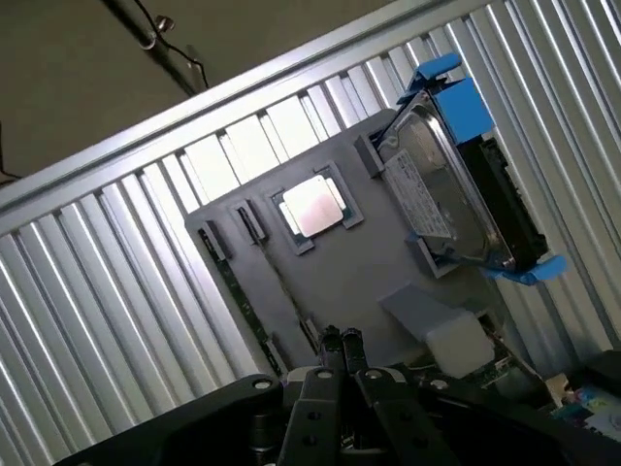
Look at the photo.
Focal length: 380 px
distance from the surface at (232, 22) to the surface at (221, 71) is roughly 150 mm
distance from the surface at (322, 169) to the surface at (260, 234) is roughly 75 mm
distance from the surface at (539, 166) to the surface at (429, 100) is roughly 217 mm
